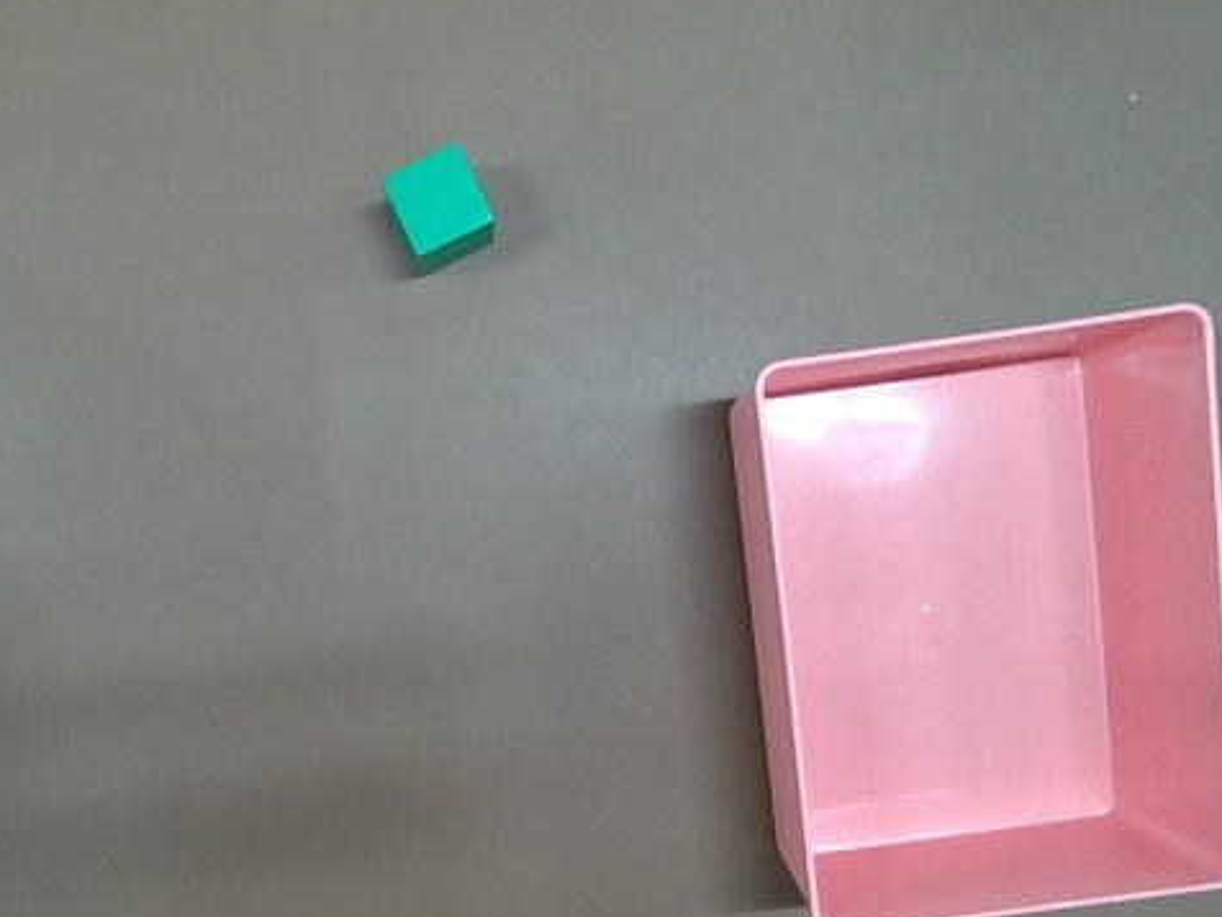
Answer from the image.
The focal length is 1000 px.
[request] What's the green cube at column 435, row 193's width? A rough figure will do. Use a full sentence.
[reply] The estimated width of the green cube at column 435, row 193 is 5 centimetres.
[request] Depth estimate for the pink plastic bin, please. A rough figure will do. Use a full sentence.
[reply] From the viewpoint of this photo, the pink plastic bin is 63 centimetres away.
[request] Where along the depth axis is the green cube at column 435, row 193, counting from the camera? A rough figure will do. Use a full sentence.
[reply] The green cube at column 435, row 193 lies at roughly 56 centimetres from the camera.
